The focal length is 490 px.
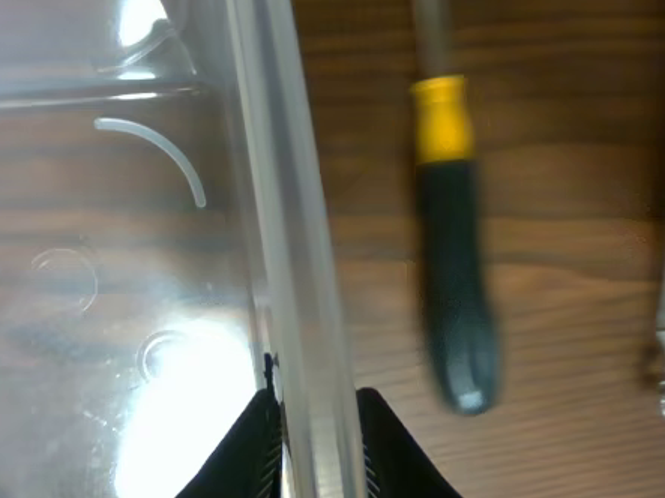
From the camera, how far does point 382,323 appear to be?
15.7 cm

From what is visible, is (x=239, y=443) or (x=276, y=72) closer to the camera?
(x=239, y=443)

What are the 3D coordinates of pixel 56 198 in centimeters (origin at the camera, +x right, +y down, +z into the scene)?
(-8.1, -1.5, 13.9)

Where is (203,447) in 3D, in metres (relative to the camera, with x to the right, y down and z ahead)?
(-0.041, 0.063, 0.153)

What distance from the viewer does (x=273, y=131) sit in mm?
144

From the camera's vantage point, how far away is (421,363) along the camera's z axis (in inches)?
6.30

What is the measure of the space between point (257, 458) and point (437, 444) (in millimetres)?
111

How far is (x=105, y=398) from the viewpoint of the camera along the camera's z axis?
0.147m

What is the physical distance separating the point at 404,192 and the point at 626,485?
5.24 inches

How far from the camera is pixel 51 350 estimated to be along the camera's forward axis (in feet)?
0.471

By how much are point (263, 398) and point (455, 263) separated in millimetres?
78

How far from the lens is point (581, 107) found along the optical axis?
157mm

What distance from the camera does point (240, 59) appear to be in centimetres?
14.1

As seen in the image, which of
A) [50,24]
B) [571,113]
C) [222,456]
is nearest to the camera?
[222,456]

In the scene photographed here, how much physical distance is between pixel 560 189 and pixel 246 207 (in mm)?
101

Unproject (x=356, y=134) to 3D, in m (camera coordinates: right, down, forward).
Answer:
(0.007, -0.035, 0.149)

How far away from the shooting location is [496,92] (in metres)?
0.153

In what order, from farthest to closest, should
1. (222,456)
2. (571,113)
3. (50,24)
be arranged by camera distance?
1. (571,113)
2. (50,24)
3. (222,456)

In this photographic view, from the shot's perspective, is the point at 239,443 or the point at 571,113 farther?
the point at 571,113

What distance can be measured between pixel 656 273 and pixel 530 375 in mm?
55

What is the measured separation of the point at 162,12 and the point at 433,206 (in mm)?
96

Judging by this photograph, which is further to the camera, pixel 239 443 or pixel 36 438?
pixel 36 438

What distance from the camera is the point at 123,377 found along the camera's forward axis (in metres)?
0.147
